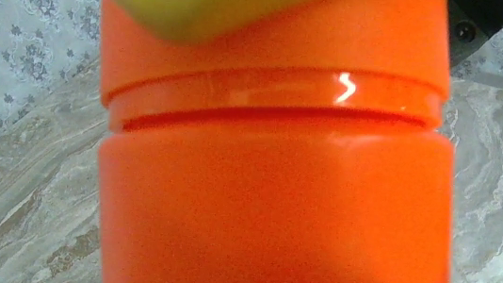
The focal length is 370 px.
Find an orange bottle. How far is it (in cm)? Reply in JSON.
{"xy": [275, 164], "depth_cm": 4.4}
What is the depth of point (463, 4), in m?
0.096
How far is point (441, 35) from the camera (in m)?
0.053
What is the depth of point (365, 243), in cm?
4.7
